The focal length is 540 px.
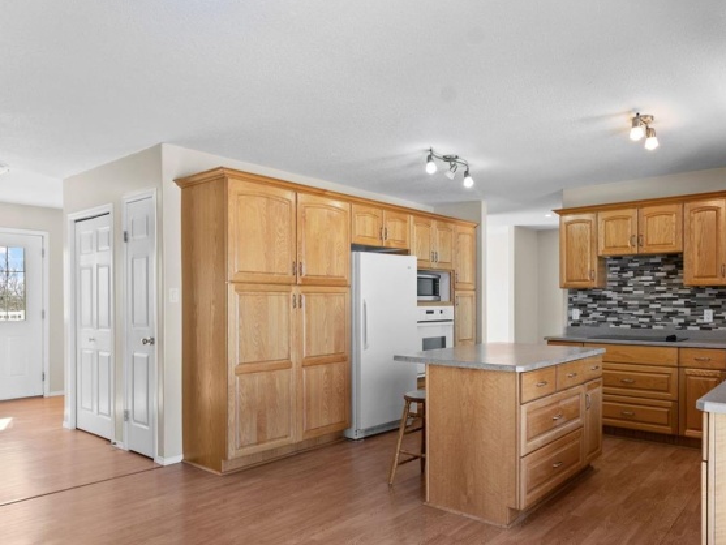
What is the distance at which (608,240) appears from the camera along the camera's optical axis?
4.90 m

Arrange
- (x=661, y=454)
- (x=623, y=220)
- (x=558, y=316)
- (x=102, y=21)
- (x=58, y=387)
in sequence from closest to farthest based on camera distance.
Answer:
(x=102, y=21) < (x=661, y=454) < (x=623, y=220) < (x=58, y=387) < (x=558, y=316)

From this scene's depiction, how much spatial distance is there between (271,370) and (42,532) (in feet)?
5.47

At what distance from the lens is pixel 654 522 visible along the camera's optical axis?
2664mm

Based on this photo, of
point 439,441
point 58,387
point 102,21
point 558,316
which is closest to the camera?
point 102,21

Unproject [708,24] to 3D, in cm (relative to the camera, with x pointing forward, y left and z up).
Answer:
(225, -150, 107)

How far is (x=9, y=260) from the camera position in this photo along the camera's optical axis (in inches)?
273

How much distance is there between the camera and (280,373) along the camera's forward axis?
13.7 feet

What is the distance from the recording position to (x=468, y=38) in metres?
2.49

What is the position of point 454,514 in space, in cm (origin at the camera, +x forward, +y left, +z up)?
(290, -51, -136)

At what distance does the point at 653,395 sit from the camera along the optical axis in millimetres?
4215

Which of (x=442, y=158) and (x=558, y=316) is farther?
(x=558, y=316)

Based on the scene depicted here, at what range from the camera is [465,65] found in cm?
277

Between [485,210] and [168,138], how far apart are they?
12.0 feet

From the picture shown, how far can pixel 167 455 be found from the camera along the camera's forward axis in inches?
161

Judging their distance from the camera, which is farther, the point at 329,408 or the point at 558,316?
the point at 558,316

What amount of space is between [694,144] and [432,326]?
108 inches

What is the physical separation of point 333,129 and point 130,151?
177cm

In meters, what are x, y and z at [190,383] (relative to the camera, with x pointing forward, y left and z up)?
(4.14, 1.27, -0.84)

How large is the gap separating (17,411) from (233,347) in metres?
3.85

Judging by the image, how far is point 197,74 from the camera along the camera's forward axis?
3015 millimetres

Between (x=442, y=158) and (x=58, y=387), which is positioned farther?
(x=58, y=387)

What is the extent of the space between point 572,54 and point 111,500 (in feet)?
11.9
